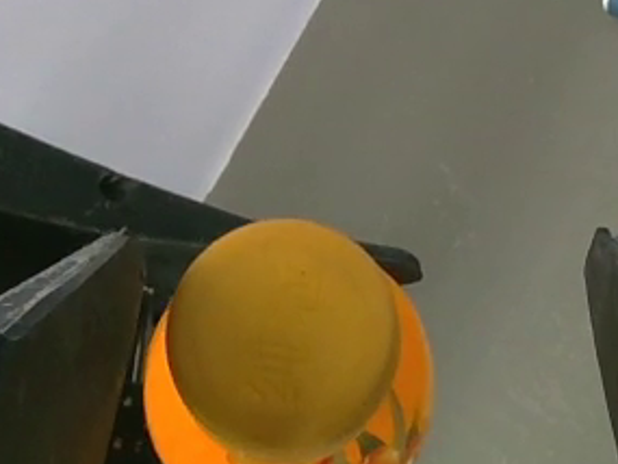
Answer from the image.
Question: Looking at this photo, what's the depth of the point at (575, 33)?
[A] 58.3 cm
[B] 27.2 cm
[C] 5.9 cm
[D] 12.7 cm
Answer: A

Question: distance camera the point at (324, 213)
[A] 70.3 cm
[B] 136.9 cm
Answer: A

Question: Is it the case that the point at (452, 384) lies farther from the camera than the point at (129, 217)?
[A] Yes
[B] No
Answer: A

Question: Can you see whether the point at (397, 116) or the point at (391, 302) is farther from the camera?
[A] the point at (397, 116)
[B] the point at (391, 302)
Answer: A

